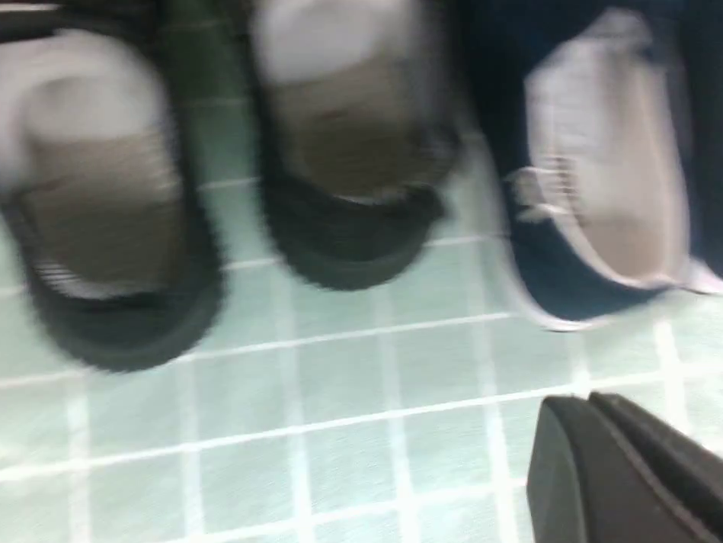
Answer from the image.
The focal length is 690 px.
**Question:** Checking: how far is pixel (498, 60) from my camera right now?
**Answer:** 11.9 inches

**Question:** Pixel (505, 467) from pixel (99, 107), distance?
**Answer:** 9.5 inches

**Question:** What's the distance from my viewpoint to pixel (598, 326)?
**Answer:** 13.7 inches

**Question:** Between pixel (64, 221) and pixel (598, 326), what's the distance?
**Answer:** 10.0 inches

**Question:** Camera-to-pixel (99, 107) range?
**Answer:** 10.8 inches

